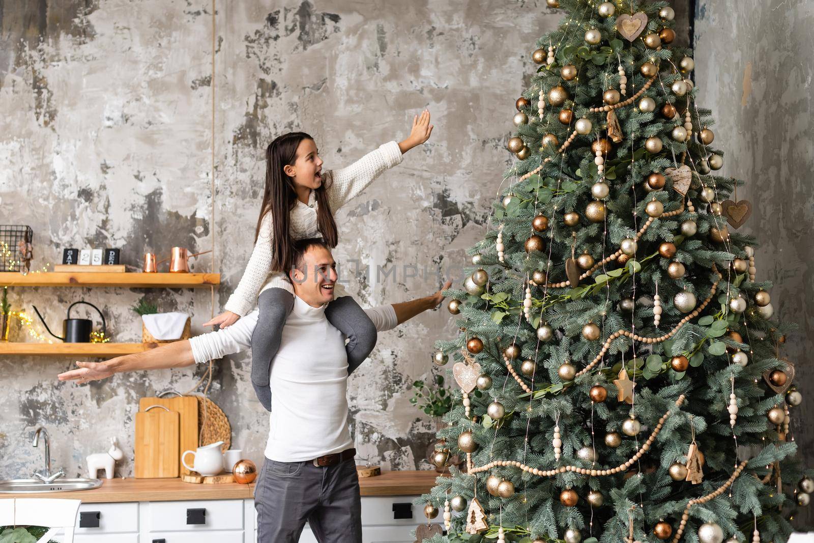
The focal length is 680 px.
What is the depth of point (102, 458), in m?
3.266
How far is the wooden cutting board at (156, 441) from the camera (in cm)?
331.8
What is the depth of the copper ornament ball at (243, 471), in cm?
310.9
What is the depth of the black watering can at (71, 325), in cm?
322.9
